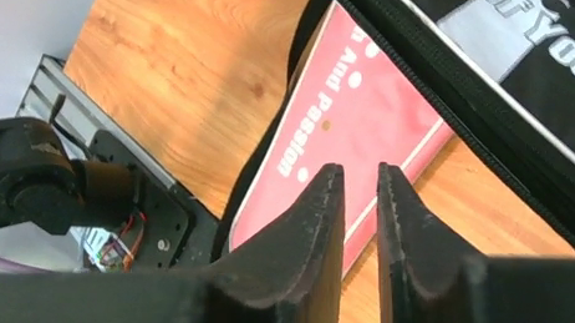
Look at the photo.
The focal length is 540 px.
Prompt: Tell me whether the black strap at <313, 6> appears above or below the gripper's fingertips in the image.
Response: Above.

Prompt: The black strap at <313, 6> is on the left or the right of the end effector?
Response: Left.

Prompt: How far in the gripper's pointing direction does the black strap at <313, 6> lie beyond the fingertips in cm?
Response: 26.5 centimetres.

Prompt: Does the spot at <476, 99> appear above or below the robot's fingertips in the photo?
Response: Above.

